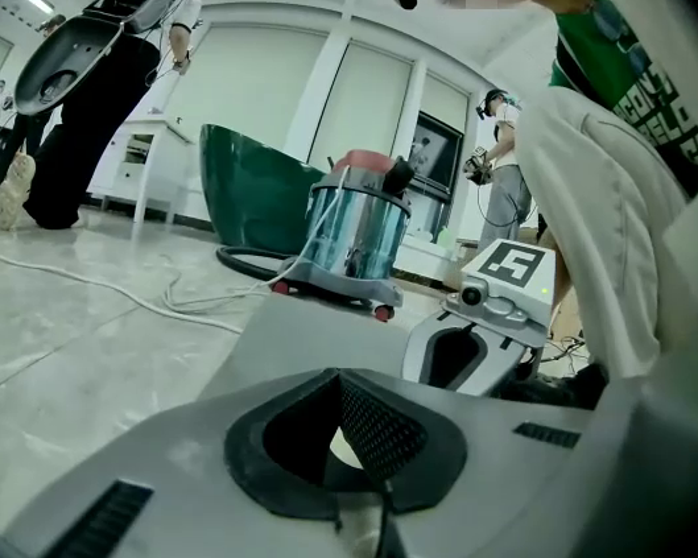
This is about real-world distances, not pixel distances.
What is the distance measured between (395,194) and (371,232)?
0.12m

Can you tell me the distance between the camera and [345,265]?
50.5 cm

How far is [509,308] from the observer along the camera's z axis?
15.0 centimetres

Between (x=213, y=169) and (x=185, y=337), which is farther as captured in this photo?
(x=213, y=169)

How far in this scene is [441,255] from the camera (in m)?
1.93

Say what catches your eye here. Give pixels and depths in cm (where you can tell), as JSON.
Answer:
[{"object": "vacuum", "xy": [354, 232], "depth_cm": 49.6}, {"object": "bag", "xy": [304, 326]}]

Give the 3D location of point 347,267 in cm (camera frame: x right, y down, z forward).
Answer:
(-0.3, -3.0, 50.6)

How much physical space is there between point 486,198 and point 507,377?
249.4 cm

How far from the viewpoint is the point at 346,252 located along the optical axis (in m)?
0.50

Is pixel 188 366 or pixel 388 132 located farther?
pixel 388 132

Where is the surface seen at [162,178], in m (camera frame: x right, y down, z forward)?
(-1.436, -0.783, 1.078)

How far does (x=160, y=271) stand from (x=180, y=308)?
0.22 m

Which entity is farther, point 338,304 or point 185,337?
point 338,304

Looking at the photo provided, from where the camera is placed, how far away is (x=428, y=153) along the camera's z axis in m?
1.99

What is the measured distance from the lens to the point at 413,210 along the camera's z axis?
217.5 cm

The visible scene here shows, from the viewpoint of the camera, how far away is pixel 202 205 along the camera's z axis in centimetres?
143.9

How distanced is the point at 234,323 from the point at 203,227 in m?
1.69

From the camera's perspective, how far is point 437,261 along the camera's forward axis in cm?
194.5
